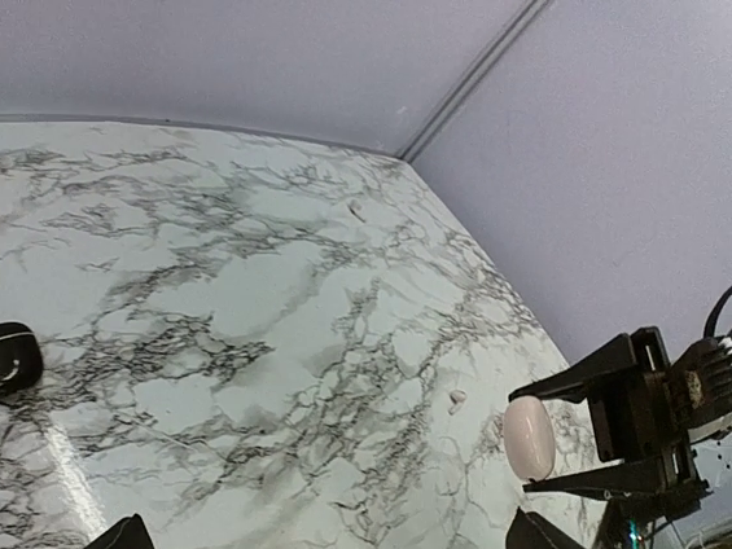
Laying a cloth over one half of the frame, right or left, which half leaves the glossy black pod covered?
A. left
B. right
A
Is the statement 'the glossy black pod is to the right of the gripper, as the camera sees it' true or false?
A. true
B. false
B
